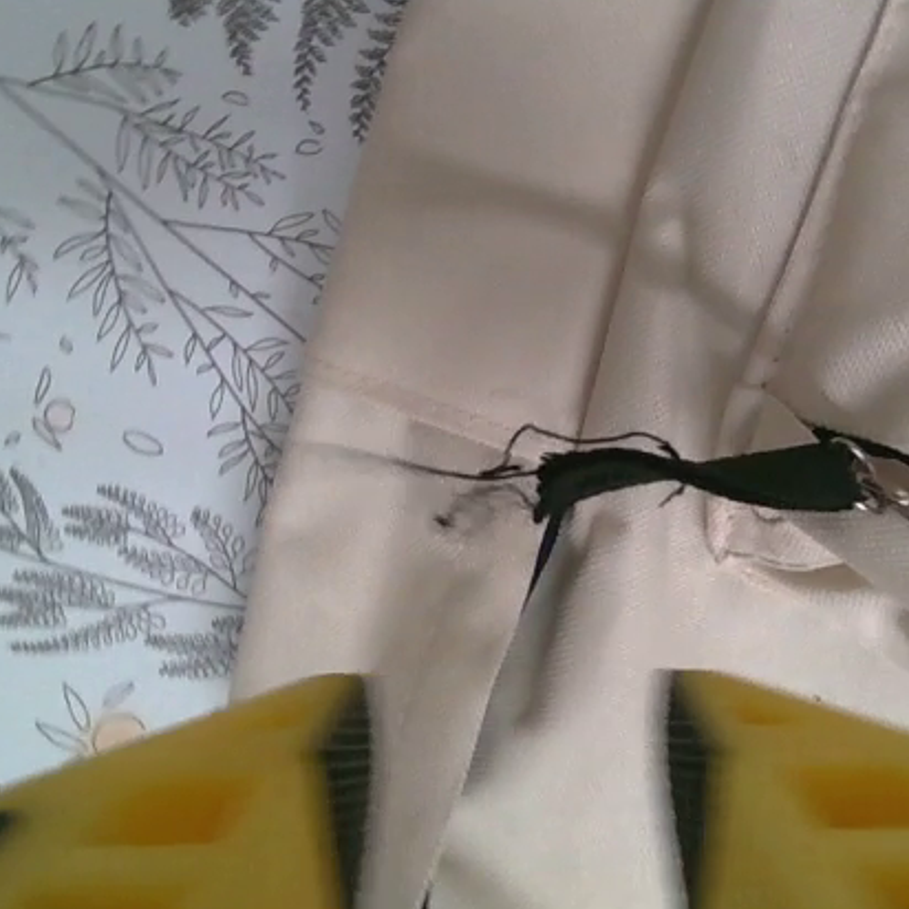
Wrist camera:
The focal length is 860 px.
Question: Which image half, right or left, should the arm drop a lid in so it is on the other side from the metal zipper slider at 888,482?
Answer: Left.

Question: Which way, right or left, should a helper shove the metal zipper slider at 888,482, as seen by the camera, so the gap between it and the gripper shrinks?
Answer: Left.

